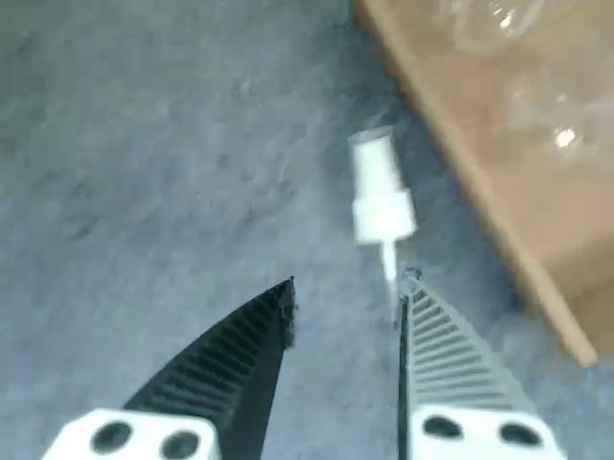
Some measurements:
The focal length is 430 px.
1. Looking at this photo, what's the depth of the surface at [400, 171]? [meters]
~0.177 m
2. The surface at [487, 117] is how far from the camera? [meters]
~0.168 m
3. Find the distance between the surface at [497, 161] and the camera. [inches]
~6.7 in
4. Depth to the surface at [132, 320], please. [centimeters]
~20.9 cm
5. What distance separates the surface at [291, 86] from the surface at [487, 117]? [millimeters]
~79 mm
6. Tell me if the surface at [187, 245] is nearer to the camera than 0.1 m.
No
